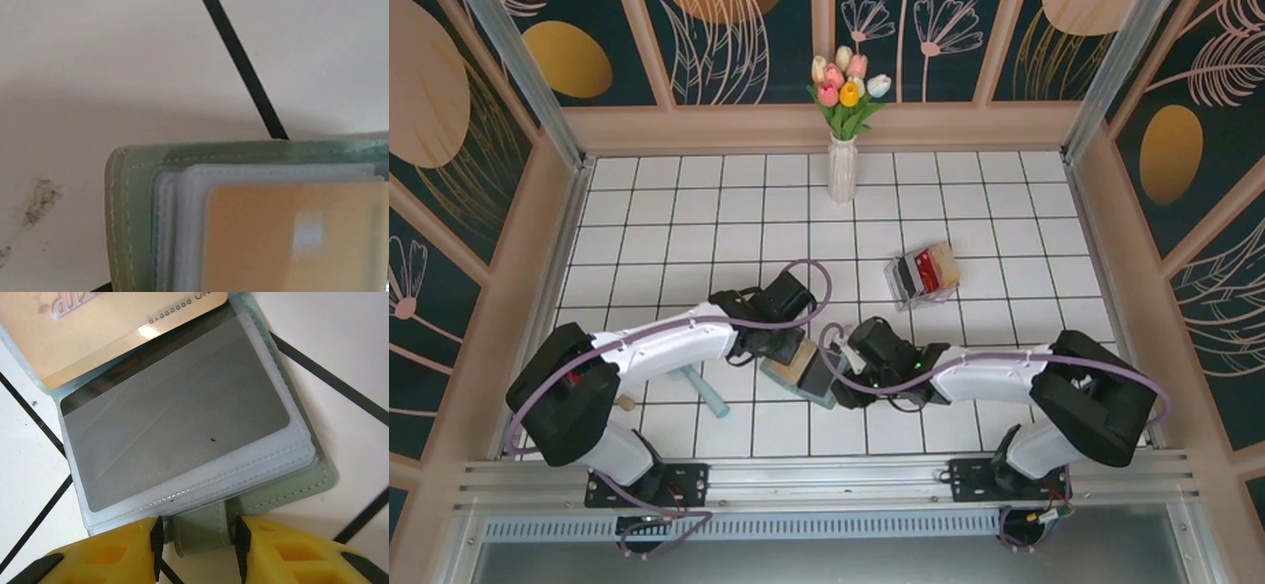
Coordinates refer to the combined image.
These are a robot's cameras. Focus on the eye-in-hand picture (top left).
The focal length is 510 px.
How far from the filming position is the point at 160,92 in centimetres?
13.6

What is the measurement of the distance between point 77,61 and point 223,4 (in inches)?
1.61

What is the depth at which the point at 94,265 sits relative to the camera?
0.14 metres

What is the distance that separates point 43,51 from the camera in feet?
0.44

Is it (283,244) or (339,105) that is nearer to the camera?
(283,244)

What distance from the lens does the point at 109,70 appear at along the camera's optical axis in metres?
0.14

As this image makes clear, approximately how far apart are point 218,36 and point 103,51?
1.20 inches

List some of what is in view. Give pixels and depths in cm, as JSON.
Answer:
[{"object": "tan card", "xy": [284, 284], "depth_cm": 11.9}]

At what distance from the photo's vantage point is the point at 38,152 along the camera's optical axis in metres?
0.14

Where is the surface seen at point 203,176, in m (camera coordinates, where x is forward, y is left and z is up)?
(0.115, -0.002, -0.007)

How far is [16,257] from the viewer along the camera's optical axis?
0.444 feet

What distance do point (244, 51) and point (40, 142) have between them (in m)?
0.06

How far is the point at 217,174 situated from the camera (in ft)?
0.38

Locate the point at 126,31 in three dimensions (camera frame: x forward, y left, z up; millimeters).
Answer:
(135, 18, 30)

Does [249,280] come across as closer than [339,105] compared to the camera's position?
Yes

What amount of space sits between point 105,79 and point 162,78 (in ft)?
0.05

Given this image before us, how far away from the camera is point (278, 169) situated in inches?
4.81

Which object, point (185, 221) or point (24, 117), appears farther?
point (24, 117)
